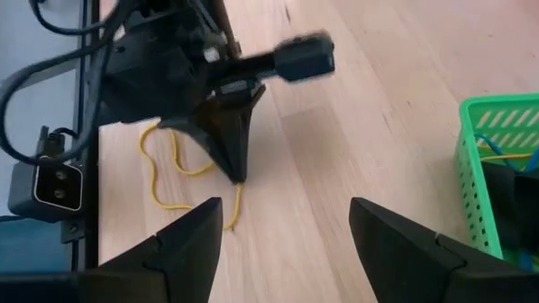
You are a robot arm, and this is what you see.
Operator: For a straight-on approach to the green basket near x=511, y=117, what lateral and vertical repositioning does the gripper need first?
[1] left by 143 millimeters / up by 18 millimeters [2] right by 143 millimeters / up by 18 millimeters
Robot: [2] right by 143 millimeters / up by 18 millimeters
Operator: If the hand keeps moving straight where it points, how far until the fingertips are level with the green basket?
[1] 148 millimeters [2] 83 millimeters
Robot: [2] 83 millimeters
